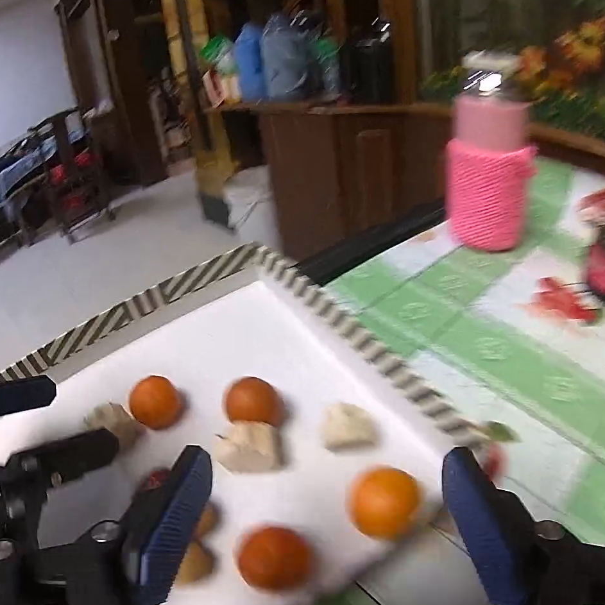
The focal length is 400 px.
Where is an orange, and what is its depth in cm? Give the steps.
Location: (253, 400)
Edges: (223, 398), (284, 403)
Apparent span = sqrt((284 - 223)^2 + (403 - 398)^2) = 61 px
Actual span ≈ 3.2 cm
Distance = focal length * actual span / apparent span = 400 * 3.2 / 61 = 21.0 cm
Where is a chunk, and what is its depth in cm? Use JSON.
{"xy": [249, 449], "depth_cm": 18.3}
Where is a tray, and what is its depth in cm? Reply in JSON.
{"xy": [339, 323], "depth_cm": 23.1}
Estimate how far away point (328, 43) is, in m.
1.145
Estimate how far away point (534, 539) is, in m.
0.069
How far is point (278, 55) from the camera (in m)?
1.108
